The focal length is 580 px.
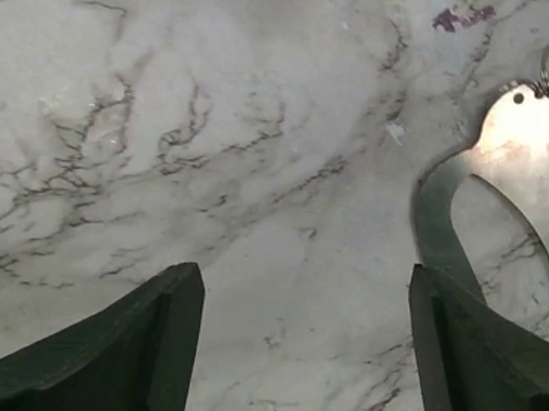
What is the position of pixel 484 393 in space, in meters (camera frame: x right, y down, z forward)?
(0.030, 0.027, 0.079)

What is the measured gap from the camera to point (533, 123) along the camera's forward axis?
226 mm

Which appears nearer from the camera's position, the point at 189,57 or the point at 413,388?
the point at 189,57

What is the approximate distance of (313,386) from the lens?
241 millimetres

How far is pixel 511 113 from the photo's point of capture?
0.22 m

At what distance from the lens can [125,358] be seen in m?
0.10

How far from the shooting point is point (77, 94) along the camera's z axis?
215 mm

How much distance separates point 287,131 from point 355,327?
3.34 inches

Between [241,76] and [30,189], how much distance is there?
8.7 cm

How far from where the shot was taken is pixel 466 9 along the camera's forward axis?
8.57 inches

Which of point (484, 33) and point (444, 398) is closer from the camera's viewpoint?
point (444, 398)

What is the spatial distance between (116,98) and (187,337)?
111 mm

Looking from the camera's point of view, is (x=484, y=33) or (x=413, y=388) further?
(x=413, y=388)

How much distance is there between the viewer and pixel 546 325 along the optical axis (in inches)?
9.60

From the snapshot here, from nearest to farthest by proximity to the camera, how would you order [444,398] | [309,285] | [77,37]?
[444,398], [77,37], [309,285]

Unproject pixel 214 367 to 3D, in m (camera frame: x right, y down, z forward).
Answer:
(-0.024, 0.065, 0.237)

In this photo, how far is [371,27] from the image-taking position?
217 millimetres

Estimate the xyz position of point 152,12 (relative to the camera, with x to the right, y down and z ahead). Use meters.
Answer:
(-0.043, -0.069, 0.212)

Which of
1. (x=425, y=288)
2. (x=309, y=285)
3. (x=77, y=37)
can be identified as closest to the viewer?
(x=425, y=288)

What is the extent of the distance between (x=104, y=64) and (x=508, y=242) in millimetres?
173

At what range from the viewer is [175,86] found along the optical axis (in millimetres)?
217

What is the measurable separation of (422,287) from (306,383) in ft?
0.39

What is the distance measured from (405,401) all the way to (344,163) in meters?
0.11
